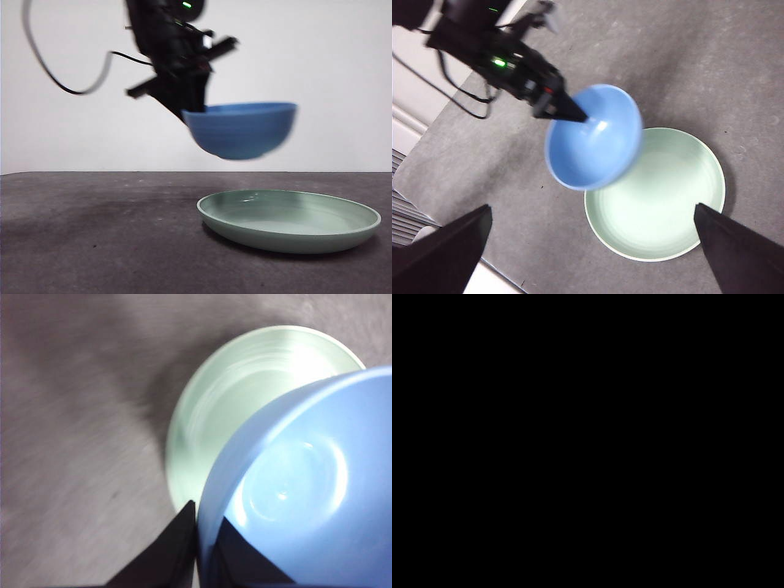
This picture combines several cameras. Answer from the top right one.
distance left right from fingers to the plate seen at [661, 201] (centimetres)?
9.7 centimetres to the right.

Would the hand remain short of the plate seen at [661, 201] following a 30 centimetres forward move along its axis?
No.

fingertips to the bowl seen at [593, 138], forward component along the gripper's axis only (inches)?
10.9 inches.

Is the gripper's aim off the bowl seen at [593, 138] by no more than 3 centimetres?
No.

